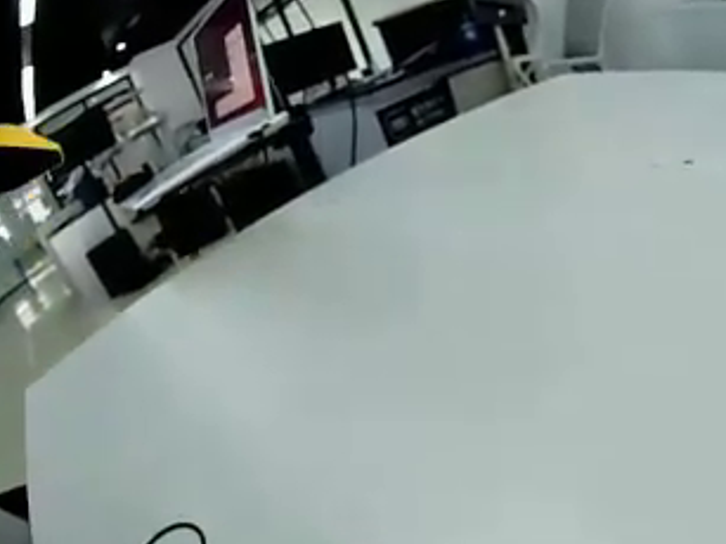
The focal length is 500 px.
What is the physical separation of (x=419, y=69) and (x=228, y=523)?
2.297 meters

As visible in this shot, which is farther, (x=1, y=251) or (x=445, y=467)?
(x=1, y=251)

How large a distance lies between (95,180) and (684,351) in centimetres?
396.8

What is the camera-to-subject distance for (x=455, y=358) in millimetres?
260

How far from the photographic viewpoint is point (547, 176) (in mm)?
458

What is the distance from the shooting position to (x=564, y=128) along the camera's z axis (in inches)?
23.73

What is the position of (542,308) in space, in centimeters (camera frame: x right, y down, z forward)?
(10.2, 1.9, 27.1)

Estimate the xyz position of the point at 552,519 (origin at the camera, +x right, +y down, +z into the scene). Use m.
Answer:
(0.067, 0.086, 0.153)

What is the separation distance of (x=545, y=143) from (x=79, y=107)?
5659 millimetres

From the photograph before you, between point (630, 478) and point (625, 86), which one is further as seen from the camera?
point (625, 86)

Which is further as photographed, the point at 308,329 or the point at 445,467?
the point at 308,329

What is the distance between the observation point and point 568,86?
0.892 metres

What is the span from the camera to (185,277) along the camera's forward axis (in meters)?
0.590

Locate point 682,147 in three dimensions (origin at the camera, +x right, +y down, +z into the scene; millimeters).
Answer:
(318, -140, 425)

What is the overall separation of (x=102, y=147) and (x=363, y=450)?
3643 millimetres

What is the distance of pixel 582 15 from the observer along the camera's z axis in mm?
1914

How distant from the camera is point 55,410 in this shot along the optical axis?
1.331 ft

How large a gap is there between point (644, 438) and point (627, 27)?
219.9cm

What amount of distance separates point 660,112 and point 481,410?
0.563 m

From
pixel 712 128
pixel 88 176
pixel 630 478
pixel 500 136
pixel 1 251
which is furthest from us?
pixel 1 251

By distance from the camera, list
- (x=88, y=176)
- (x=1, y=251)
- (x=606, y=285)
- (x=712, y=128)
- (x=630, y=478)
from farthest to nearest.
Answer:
(x=1, y=251)
(x=88, y=176)
(x=712, y=128)
(x=606, y=285)
(x=630, y=478)

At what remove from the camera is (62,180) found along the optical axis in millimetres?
3358

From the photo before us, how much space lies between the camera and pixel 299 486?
21.5cm
